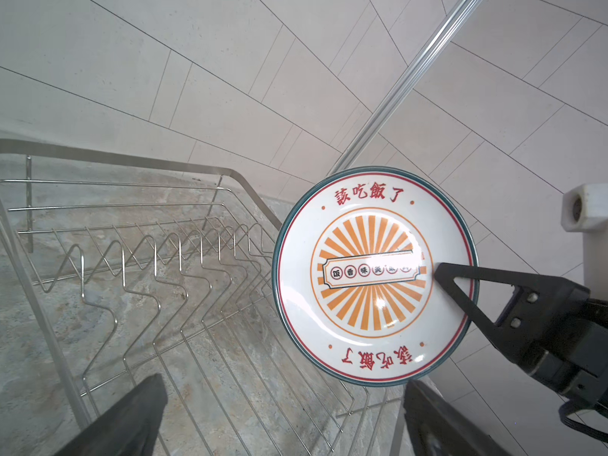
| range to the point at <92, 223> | 0.321 m. |
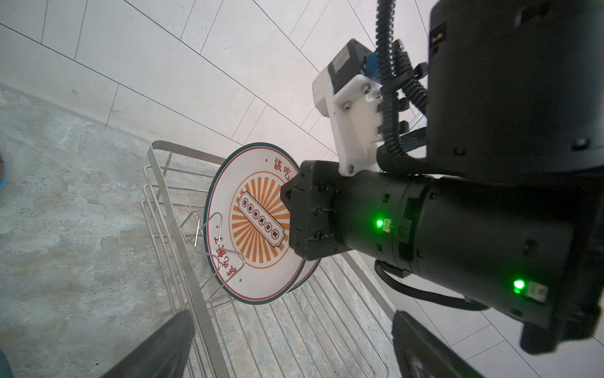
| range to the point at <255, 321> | 0.315 m. |
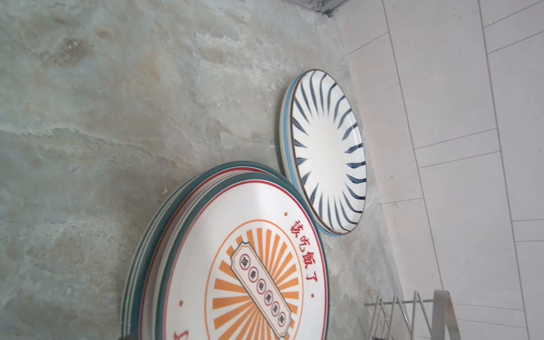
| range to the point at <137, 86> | 0.182 m. |
